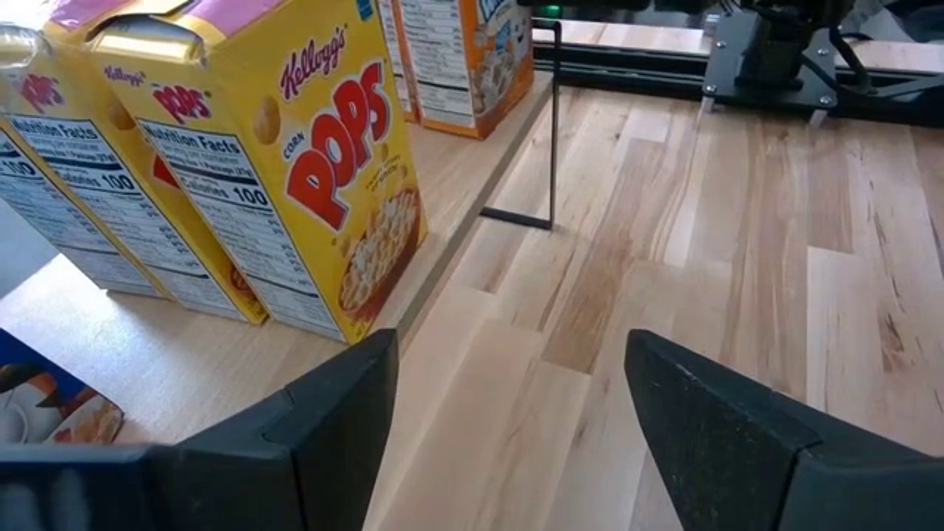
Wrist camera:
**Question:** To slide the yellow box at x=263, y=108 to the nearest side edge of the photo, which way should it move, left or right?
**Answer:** Left

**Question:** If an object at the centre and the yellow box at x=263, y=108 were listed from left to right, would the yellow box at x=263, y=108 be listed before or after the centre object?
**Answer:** Before

